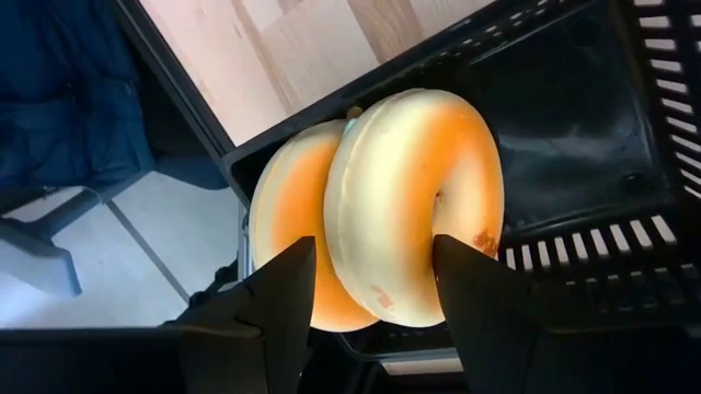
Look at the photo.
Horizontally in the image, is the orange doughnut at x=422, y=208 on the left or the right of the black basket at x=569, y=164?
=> left
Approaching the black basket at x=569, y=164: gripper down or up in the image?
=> up
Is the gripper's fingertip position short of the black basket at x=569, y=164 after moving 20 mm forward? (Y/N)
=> Y
